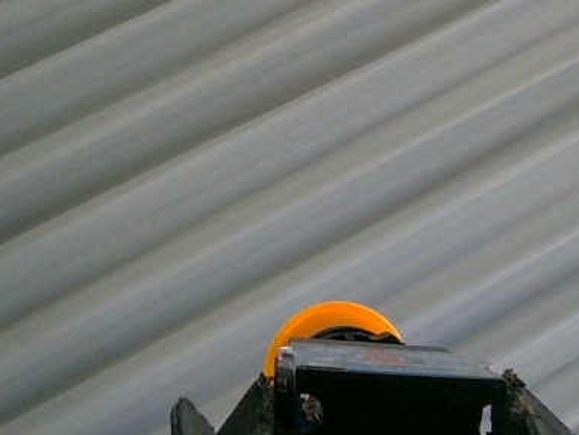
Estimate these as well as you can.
**At what distance from the camera does the yellow button at [334, 316] appear, in centimetres? A rough figure will do.**
~17 cm

**What depth does the camera see the surface at [256, 291] at, in centimetres? A rough figure will do.**
~98 cm

**Depth to the surface at [500, 200], please. Report lengths in centimetres. A rough figure will do.**
~100 cm

**Camera distance of the surface at [422, 384], in centimetres? A rough figure will do.**
~9 cm

**Can you tell how far the surface at [370, 158] is from the camera, in centimetres? A rough figure will do.**
~103 cm

